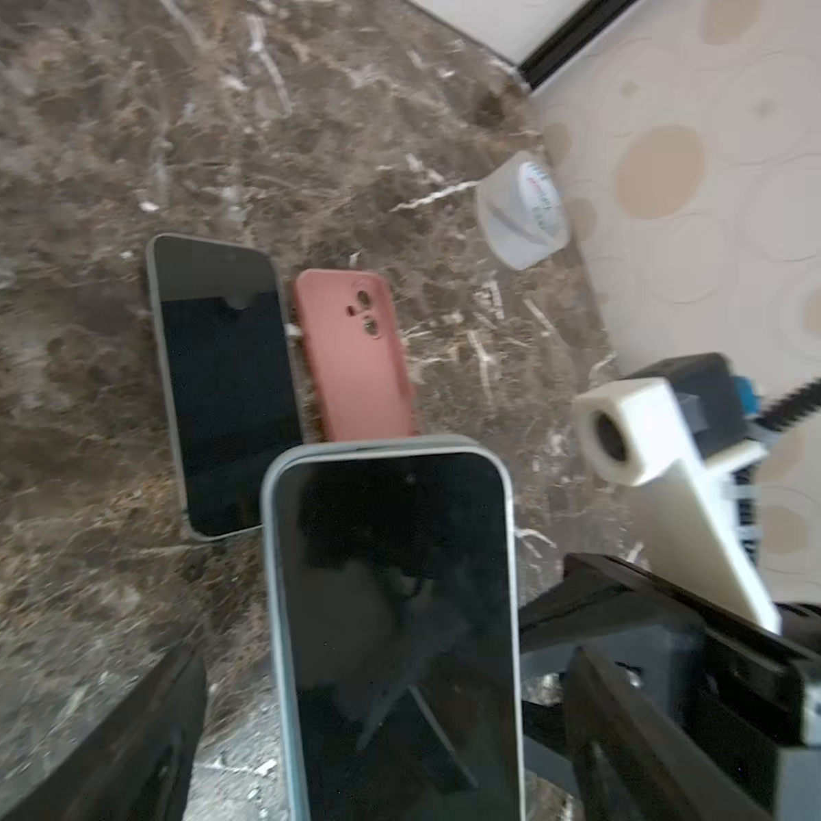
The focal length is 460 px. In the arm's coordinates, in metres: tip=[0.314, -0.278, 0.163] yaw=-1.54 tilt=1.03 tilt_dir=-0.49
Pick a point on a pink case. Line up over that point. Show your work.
Pink case: at (354, 355)
Spot straight below the gripper: (264, 649)
Error right in the image ≈ 0.092 m
Error up in the image ≈ 0.155 m
Image right, in the arm's axes = (cos(yaw), sin(yaw)) = (cos(-1.54), sin(-1.54)) = (0.031, -1.000)
Image up, in the arm's axes = (-sin(yaw), cos(yaw)) = (1.000, 0.031)
Move = error right × image right + error up × image up = 0.092 × (0.031, -1.000) + 0.155 × (1.000, 0.031) = (0.158, -0.087) m
New position = tip + move = (0.314, -0.278) + (0.158, -0.087) = (0.472, -0.365) m
Distance to move = √(0.158² + (-0.087)²) = 0.180 m
Already lined up (within 0.02 m)? 0.180 ≥ 0.02, so no
